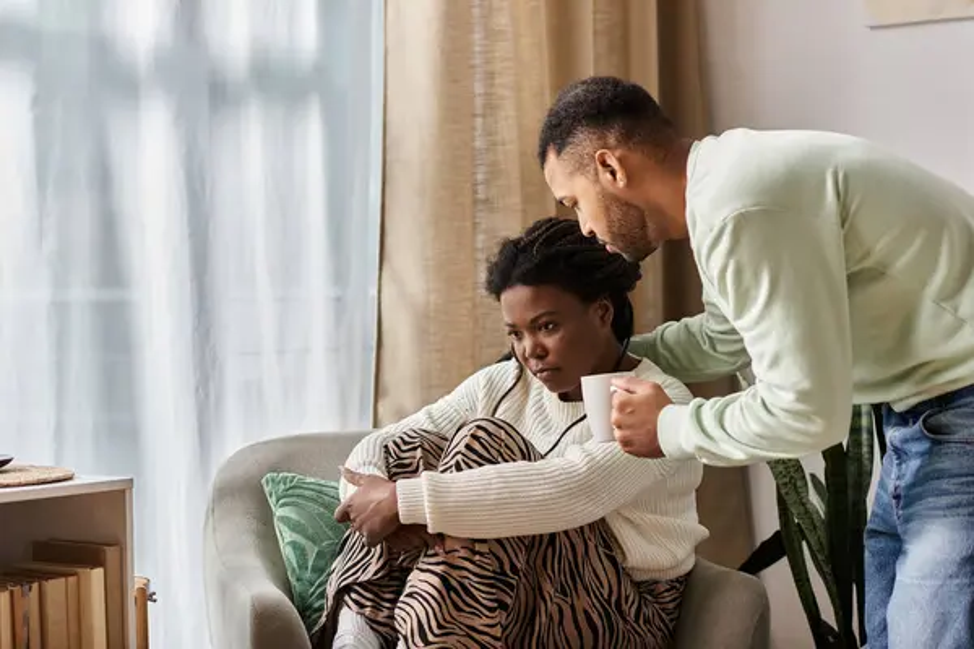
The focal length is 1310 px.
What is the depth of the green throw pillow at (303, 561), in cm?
215.2
